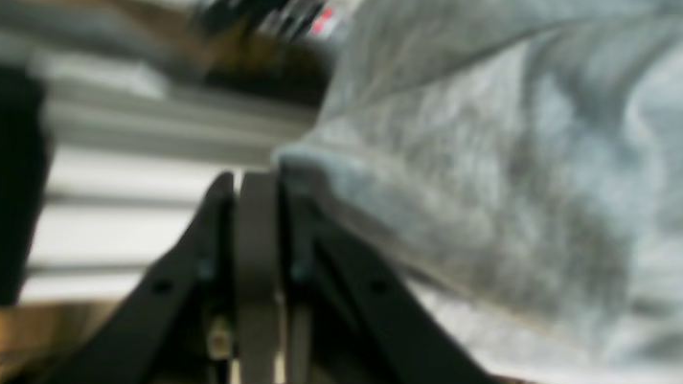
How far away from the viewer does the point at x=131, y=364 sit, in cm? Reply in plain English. Its depth is about 6.3 centimetres.
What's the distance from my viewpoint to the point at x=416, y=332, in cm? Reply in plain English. The point at x=416, y=332 sits about 7.4 centimetres away.
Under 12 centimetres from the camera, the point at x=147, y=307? yes
